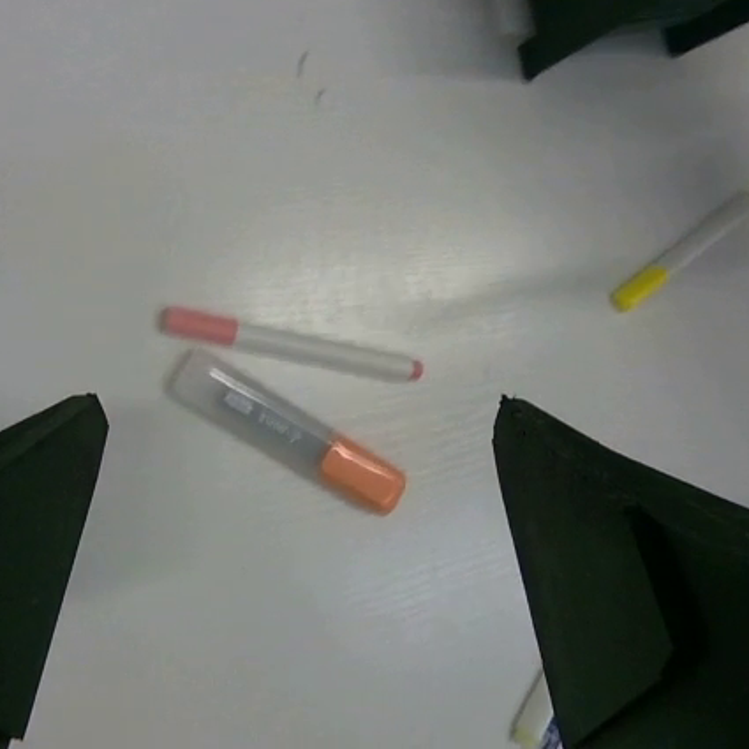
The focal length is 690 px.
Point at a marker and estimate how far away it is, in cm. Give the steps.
Position in the image: (208, 386)
Endpoints: (178, 367), (398, 500)
Apparent size = √((398 − 178)² + (500 − 367)²) = 257 px
True size ≈ 11.8 cm
Distance from the camera = focal length × true size ÷ apparent size = 690 × 11.8 ÷ 257 = 31.7 cm
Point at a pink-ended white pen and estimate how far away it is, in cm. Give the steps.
Position in the image: (194, 325)
Endpoints: (160, 317), (422, 373)
Apparent size = √((422 − 160)² + (373 − 317)²) = 268 px
True size ≈ 12.9 cm
Distance from the camera = focal length × true size ÷ apparent size = 690 × 12.9 ÷ 268 = 33.2 cm
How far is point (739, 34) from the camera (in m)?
0.409
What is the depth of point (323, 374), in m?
0.326
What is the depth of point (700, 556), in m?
0.069
